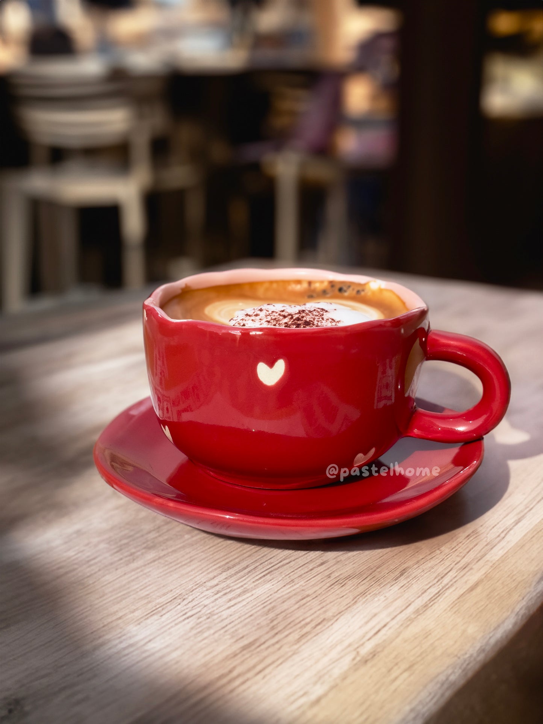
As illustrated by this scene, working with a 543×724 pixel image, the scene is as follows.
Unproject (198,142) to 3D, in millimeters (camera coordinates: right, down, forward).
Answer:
(-320, -969, 3092)

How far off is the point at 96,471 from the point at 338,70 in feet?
9.47

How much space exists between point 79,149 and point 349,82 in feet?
4.80

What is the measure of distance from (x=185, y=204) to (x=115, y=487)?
3005 mm

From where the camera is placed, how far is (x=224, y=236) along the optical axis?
341 cm

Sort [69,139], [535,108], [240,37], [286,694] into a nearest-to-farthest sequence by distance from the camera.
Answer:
[286,694], [69,139], [535,108], [240,37]

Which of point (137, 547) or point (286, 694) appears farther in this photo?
point (137, 547)

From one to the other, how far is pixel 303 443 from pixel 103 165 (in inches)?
99.1

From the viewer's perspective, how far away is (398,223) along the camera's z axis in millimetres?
2504

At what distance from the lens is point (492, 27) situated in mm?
2492

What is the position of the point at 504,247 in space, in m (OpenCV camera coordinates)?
(1.00, -0.49, 2.99)

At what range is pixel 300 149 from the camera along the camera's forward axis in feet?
9.46

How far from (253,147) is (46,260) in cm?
107

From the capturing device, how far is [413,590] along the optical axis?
1.04 ft

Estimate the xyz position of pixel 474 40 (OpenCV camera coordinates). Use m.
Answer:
(0.65, -1.03, 2.24)

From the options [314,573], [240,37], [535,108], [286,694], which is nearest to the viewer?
[286,694]

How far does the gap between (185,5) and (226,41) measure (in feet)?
1.92

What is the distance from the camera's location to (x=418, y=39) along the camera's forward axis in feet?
7.54

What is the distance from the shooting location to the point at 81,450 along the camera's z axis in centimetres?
47

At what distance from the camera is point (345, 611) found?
0.99 feet

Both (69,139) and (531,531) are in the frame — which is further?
(69,139)

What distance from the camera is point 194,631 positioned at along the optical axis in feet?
0.96
